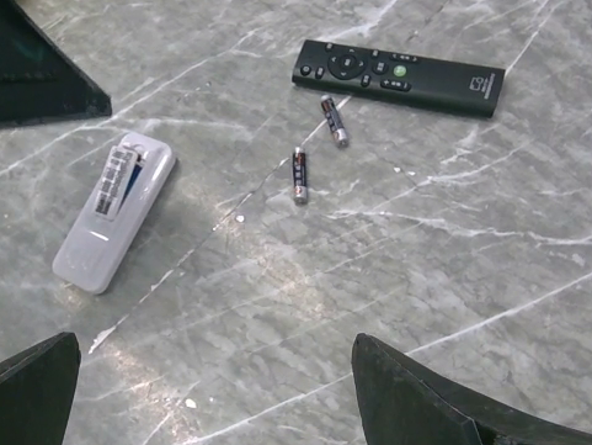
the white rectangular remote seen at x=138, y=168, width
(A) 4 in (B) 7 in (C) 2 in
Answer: C
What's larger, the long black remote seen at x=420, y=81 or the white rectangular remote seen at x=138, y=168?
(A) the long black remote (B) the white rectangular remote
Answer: A
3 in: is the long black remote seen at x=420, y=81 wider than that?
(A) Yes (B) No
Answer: B
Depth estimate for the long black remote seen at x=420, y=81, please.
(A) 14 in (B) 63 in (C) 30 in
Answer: A
